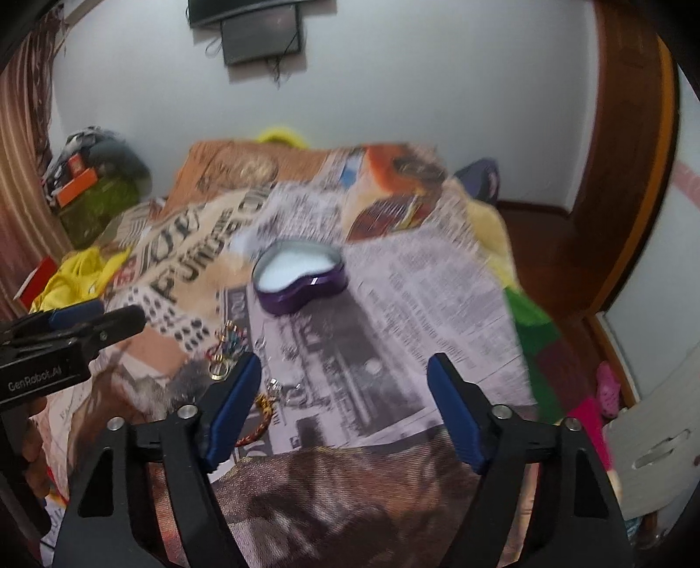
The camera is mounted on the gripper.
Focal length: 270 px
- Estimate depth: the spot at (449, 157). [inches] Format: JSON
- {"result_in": 53.0}
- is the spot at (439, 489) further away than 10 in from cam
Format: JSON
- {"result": false}
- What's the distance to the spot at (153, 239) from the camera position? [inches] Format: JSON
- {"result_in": 14.7}
